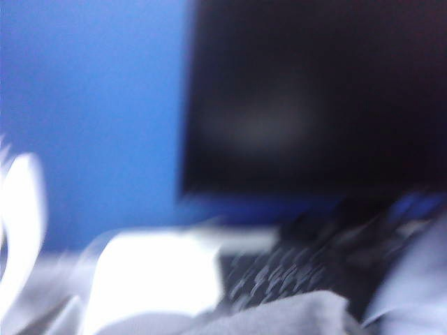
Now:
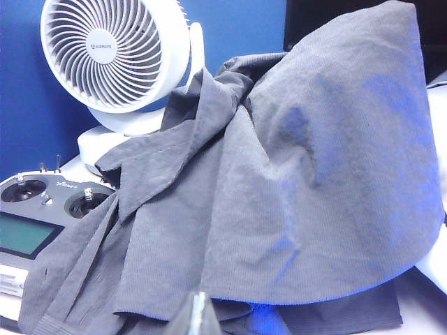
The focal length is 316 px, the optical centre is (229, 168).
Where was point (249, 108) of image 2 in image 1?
out of view
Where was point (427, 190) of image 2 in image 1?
out of view
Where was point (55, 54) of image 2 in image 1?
out of view
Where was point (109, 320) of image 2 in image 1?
out of view
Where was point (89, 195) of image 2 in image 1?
out of view
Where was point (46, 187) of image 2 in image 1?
out of view
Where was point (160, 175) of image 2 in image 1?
out of view
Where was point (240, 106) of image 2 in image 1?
out of view
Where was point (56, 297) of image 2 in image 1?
out of view
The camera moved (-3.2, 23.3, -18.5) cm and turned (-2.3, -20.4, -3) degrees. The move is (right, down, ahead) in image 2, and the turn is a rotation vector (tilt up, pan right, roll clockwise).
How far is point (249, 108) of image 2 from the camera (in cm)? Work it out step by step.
In image 1: out of view, so can't triangulate
Depth by eye ≈ 30.3 cm
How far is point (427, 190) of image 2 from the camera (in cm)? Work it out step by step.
In image 1: out of view, so can't triangulate
Depth by eye ≈ 22.5 cm
